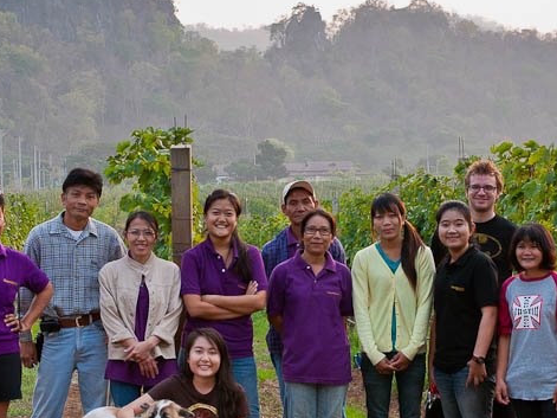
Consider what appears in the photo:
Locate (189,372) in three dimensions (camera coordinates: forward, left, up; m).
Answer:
(5.36, 0.45, -0.82)

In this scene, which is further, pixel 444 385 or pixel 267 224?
pixel 267 224

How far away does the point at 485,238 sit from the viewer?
18.8 ft

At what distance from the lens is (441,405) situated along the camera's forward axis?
18.8 ft

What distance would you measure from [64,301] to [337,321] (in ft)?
4.85

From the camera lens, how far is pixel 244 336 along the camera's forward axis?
572 centimetres

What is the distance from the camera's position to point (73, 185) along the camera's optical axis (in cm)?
576

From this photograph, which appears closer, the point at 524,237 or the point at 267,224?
the point at 524,237

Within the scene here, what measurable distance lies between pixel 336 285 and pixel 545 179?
2622 mm

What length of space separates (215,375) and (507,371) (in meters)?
1.43

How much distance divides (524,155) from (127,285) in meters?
3.73

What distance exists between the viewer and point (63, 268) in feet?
19.0

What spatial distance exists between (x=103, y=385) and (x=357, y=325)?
4.71 feet

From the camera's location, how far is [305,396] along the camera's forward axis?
5663 mm

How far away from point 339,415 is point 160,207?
91.1 inches

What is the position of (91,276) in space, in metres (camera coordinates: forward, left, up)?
(5.80, 1.02, -0.37)

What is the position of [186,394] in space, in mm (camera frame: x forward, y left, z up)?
(5303, 460, -929)

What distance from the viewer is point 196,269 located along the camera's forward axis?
5.62 m

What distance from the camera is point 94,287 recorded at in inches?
228

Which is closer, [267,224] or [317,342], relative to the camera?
[317,342]

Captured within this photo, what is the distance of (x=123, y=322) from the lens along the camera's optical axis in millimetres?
5541
